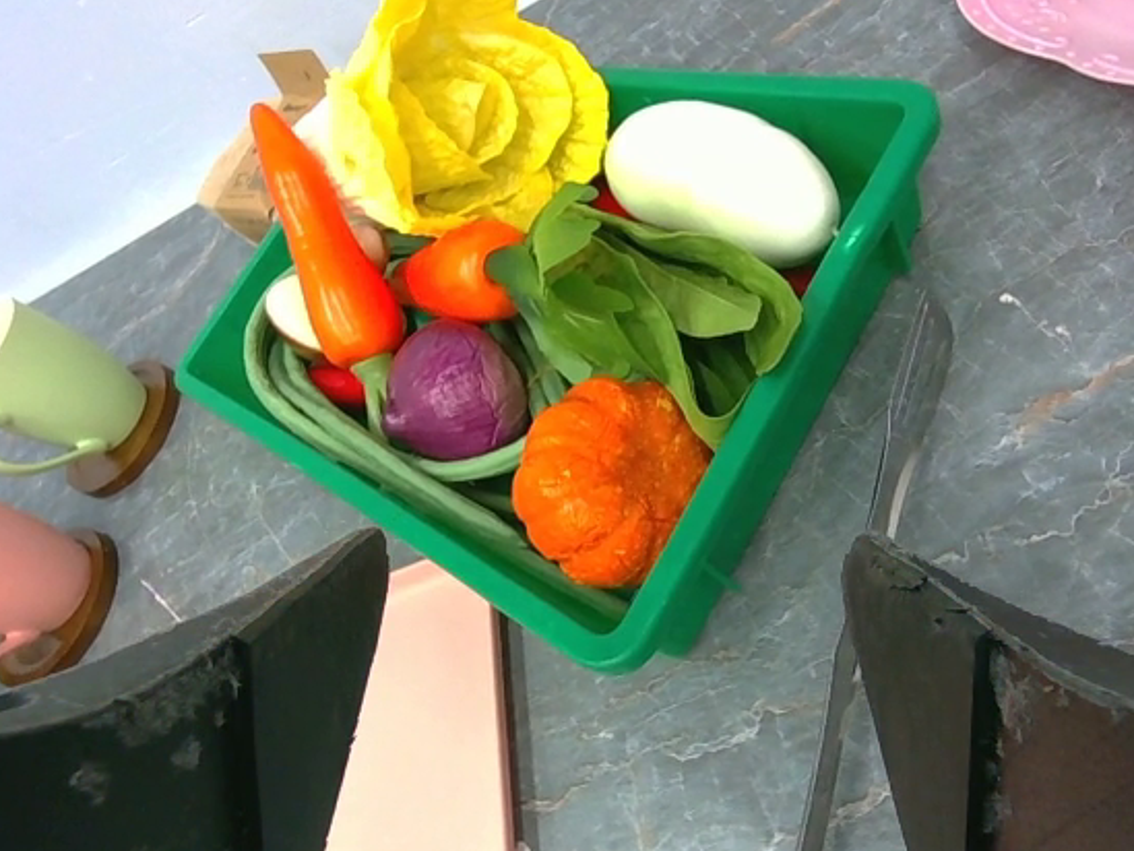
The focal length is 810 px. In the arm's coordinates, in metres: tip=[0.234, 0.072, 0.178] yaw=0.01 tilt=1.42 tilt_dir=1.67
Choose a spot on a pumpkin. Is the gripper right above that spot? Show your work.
Pumpkin: pixel (610, 471)
Going straight down, the gripper lands at: (848, 713)
Gap right in the picture ≈ -0.052 m
Gap up in the picture ≈ 0.075 m
Picture right, in the arm's axes = (cos(yaw), sin(yaw)) = (cos(0.01), sin(0.01)) = (1.000, 0.010)
Picture up, in the arm's axes = (-sin(yaw), cos(yaw)) = (-0.010, 1.000)
Move = gap right × picture right + gap up × picture up = -0.052 × (1.000, 0.010) + 0.075 × (-0.010, 1.000) = (-0.053, 0.074) m
Target = tip + move = (0.234, 0.072) + (-0.053, 0.074) = (0.181, 0.146) m
Length of the move = √((-0.053)² + 0.074²) = 0.091 m
Lined up (within 0.02 m)? 0.091 ≥ 0.02, so no
